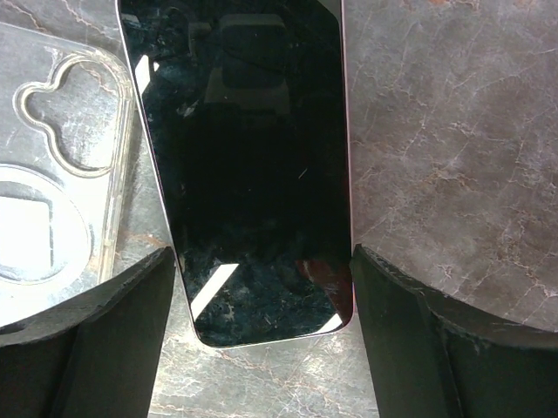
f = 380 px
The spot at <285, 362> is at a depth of 7.1 inches.
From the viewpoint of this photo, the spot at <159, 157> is 5.3 inches away.
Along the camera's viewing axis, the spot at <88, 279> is 6.1 inches out.
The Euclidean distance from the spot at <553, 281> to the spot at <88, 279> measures 8.2 inches.
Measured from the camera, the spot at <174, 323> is 6.6 inches away.
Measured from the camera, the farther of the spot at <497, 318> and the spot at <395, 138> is the spot at <395, 138>.
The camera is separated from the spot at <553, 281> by 7.0 inches.
